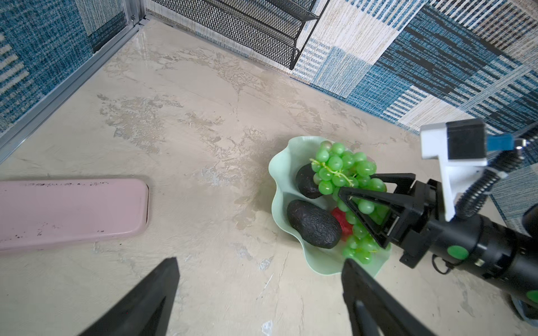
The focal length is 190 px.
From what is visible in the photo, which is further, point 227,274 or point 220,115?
point 220,115

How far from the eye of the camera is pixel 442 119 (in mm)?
629

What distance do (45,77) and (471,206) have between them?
2.064 feet

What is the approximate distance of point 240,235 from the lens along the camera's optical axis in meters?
0.289

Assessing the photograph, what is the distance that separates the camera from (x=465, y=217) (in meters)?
0.195

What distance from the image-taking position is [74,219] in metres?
0.209

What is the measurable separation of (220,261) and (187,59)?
1.357ft

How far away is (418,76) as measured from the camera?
0.537 meters

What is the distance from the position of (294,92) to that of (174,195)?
40.0 centimetres

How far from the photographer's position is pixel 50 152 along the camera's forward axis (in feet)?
0.847

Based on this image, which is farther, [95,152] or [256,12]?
[256,12]

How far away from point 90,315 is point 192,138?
24.8 cm

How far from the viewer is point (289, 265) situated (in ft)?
0.959

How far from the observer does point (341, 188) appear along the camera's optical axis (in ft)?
0.856

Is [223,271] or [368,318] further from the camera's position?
[223,271]

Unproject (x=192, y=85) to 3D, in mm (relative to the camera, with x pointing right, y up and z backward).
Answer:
(-144, 154, -406)

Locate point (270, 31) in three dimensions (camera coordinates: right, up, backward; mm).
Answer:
(29, 304, -466)
